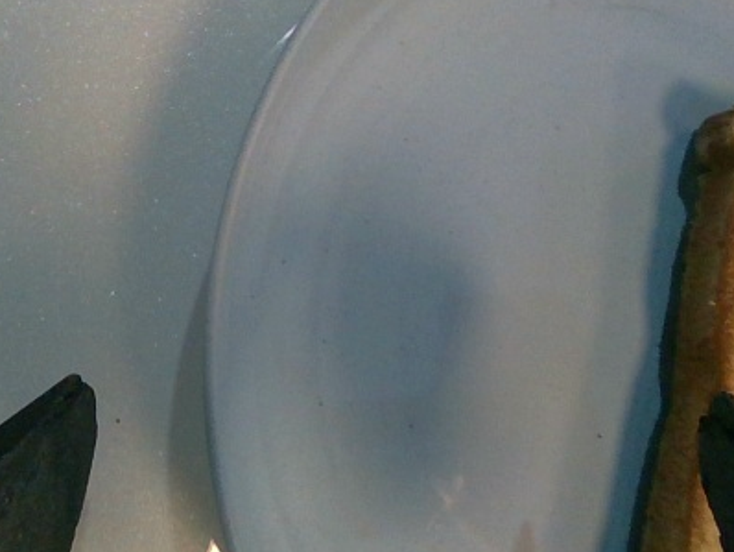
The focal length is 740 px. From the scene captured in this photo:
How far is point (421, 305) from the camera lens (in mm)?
141

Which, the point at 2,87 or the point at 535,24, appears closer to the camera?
the point at 2,87

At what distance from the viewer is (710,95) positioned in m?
0.17

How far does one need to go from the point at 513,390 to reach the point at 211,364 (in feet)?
0.21

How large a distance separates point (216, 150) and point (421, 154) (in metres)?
0.04

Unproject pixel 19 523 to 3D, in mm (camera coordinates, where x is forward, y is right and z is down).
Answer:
(79, -38, 27)

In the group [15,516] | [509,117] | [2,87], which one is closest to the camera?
[15,516]

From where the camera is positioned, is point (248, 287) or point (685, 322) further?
point (685, 322)

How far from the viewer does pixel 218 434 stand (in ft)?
0.38

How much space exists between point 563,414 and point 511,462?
0.01 meters

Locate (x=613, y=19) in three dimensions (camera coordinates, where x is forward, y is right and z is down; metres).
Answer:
(0.158, 0.053, -0.055)

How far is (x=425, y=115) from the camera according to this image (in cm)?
14.2

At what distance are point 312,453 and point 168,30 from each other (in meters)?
0.08

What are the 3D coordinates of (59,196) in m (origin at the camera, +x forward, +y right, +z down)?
(0.122, -0.052, -0.014)

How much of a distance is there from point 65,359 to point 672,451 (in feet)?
0.39

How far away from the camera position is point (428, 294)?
0.465 feet

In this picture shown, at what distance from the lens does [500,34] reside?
148 mm

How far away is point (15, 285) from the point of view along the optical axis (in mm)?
120

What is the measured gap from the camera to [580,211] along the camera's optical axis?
155 millimetres

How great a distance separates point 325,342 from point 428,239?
1.12 inches

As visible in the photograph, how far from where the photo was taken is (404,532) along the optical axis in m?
0.14

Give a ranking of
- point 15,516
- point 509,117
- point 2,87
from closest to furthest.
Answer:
point 15,516 < point 2,87 < point 509,117

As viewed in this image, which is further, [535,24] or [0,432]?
[535,24]
